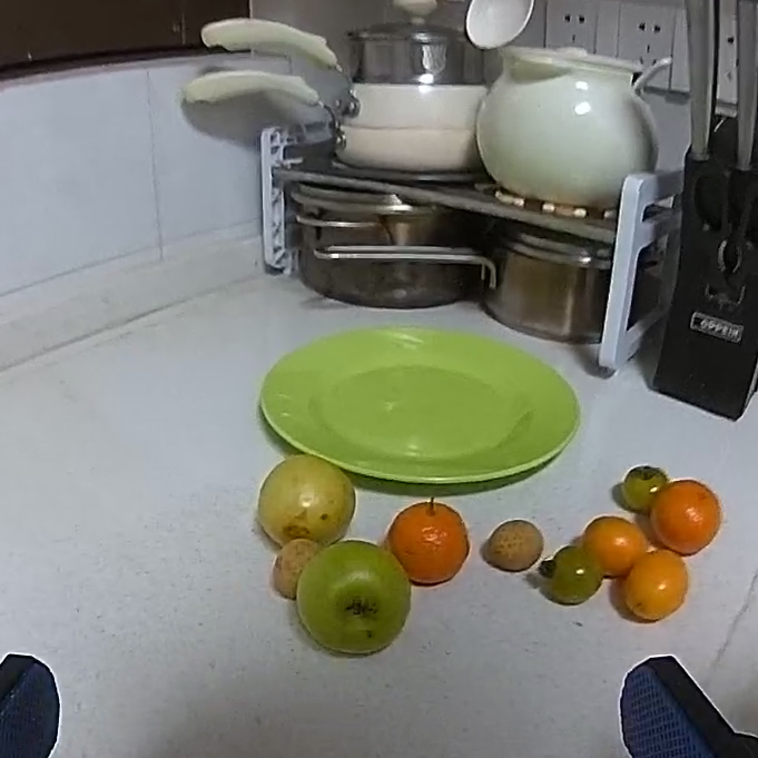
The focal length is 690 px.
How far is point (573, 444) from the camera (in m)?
0.45
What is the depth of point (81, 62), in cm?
55.8
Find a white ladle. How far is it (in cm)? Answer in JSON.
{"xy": [499, 15], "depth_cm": 52.7}
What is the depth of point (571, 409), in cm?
45.4
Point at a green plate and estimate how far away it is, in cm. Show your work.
Pixel: (405, 406)
Endpoints: (260, 398), (577, 413)
Apparent size = √((577 - 260)² + (413 - 398)²) = 317 px
True size ≈ 21.7 cm
Depth = focal length × true size / apparent size = 690 × 21.7 / 317 = 47.2 cm
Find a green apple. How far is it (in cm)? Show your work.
Pixel: (356, 587)
Endpoints: (296, 597), (410, 597)
Apparent size = 410 - 296 = 114 px
True size ≈ 4.8 cm
Depth = focal length × true size / apparent size = 690 × 4.8 / 114 = 29.1 cm
